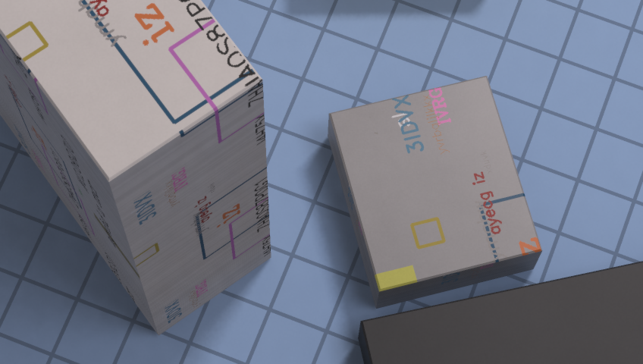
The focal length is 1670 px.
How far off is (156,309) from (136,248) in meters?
0.089

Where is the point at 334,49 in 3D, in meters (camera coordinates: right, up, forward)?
(0.006, 0.062, 0.783)

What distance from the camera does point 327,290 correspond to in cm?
74.5

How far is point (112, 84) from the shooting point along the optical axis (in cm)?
55.0

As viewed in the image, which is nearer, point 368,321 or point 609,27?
point 368,321

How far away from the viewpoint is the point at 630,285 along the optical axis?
71.4 centimetres

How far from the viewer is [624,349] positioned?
705 millimetres

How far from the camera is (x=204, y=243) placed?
0.664 meters

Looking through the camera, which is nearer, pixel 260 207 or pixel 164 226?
pixel 164 226

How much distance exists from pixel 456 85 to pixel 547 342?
0.404 feet

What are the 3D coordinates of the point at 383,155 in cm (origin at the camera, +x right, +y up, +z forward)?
(2.7, 1.2, 73.4)

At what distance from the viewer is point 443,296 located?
0.745 m

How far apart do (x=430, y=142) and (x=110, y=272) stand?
154 mm

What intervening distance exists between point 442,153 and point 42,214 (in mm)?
183

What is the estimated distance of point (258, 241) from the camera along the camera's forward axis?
713 millimetres

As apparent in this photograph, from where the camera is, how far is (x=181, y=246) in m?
0.648

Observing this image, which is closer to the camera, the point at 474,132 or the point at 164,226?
the point at 164,226
